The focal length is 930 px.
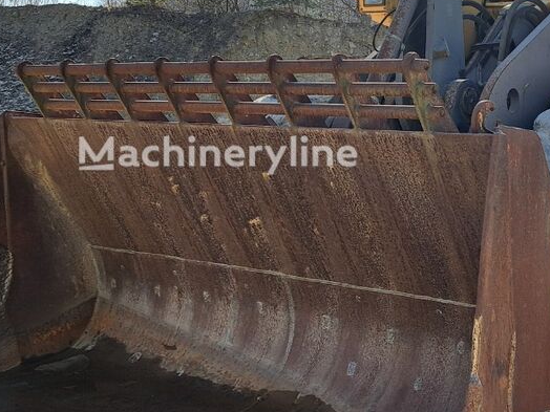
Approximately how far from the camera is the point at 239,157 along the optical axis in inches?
143

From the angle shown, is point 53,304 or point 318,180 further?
point 53,304

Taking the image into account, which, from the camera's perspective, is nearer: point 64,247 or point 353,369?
point 353,369

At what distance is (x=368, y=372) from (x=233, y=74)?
120 centimetres

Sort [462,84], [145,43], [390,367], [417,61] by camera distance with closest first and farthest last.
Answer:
[417,61] < [390,367] < [462,84] < [145,43]

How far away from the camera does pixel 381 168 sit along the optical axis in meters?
3.24

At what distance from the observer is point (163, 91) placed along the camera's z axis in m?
3.71

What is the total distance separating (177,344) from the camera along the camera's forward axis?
4133 millimetres

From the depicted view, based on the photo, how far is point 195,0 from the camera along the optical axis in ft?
91.7

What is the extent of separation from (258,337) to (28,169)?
55.5 inches

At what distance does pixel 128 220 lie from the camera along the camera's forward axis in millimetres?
4358

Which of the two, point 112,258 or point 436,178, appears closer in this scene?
point 436,178

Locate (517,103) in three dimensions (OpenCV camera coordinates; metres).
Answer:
(1.07, -0.46, 4.01)

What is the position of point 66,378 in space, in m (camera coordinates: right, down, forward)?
(-0.85, 0.72, 4.07)

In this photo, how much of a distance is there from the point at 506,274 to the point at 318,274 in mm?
1152

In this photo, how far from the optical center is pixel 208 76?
351 cm

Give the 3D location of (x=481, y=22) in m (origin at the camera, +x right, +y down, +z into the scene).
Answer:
(1.12, -1.01, 4.99)

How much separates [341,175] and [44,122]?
1.53 m

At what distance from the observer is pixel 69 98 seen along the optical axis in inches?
165

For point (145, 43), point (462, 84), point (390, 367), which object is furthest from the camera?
point (145, 43)

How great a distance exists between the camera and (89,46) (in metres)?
23.4

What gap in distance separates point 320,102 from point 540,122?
2.98 ft

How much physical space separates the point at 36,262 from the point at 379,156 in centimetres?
197
